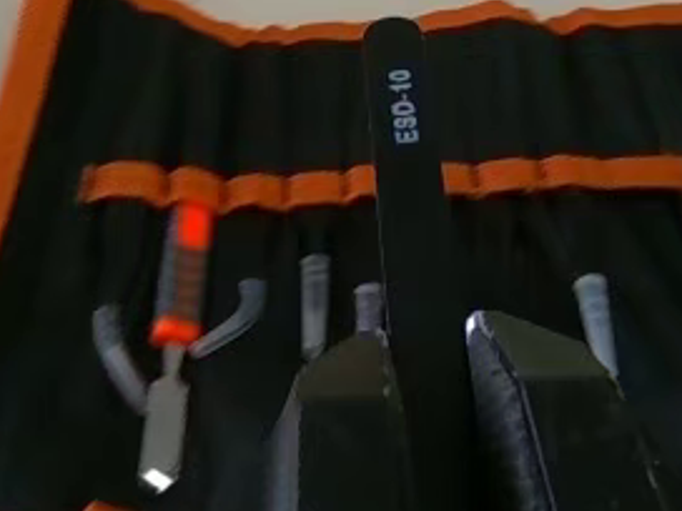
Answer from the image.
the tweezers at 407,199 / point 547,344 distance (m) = 0.033
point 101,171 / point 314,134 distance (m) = 0.056
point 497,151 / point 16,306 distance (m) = 0.125
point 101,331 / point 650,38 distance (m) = 0.177
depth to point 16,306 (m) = 0.224
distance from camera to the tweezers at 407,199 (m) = 0.112
